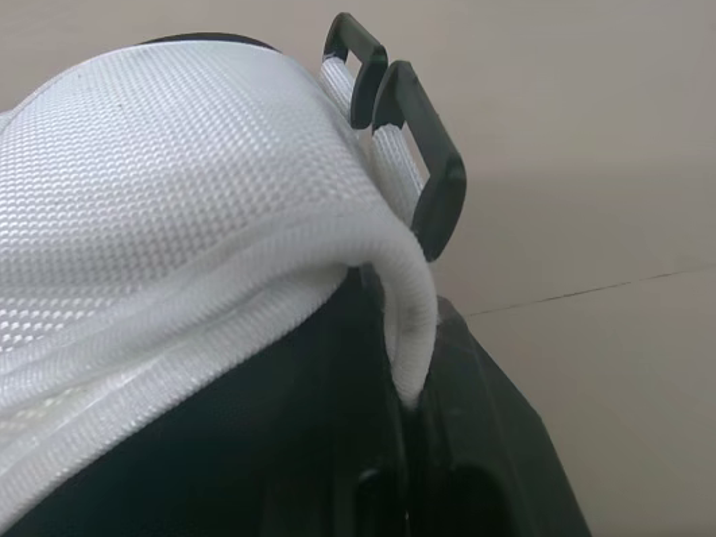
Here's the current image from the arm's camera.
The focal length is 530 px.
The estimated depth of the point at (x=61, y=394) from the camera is 64 mm.
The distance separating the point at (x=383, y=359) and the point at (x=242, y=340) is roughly 17 mm.
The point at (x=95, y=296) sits 67 mm from the camera.
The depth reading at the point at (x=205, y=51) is 98 mm.
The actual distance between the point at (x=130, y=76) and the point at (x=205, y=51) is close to 15 mm.
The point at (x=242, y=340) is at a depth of 62 mm.
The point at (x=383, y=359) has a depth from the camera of 64 mm.
